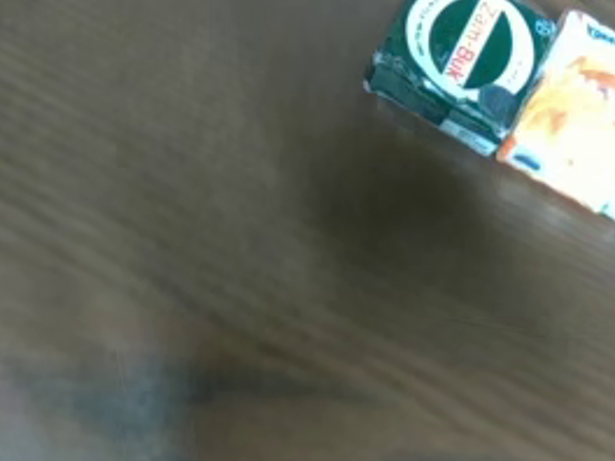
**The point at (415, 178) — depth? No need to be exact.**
approx. 31 centimeters

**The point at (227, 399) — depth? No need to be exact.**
approx. 27 centimeters

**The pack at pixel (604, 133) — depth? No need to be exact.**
approx. 30 centimeters

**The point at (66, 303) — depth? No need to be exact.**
approx. 28 centimeters

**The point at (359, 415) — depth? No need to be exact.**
approx. 28 centimeters

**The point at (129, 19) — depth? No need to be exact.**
approx. 31 centimeters

